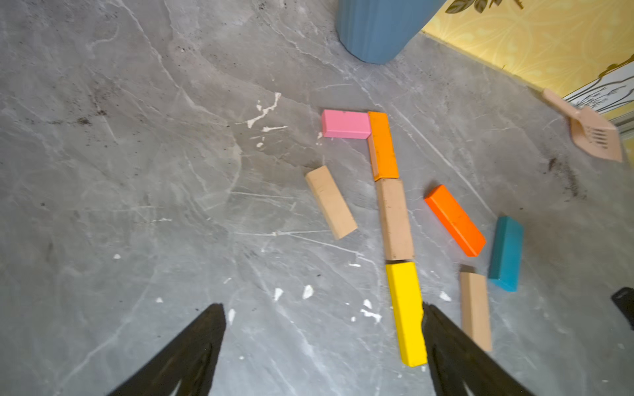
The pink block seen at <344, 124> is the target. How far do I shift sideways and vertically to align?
right by 3.2 cm / up by 3.4 cm
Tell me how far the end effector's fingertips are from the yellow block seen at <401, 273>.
about 17.2 cm
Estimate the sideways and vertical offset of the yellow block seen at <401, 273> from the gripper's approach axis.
right by 8.9 cm / down by 9.3 cm
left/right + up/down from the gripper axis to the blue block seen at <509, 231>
right by 25.9 cm / down by 9.4 cm
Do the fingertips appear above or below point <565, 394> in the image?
above
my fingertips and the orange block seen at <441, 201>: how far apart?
about 24.7 cm
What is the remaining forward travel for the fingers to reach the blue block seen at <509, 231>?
about 18.3 cm
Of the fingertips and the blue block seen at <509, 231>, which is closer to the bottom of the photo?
the fingertips
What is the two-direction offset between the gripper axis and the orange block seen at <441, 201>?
right by 15.6 cm / down by 5.0 cm
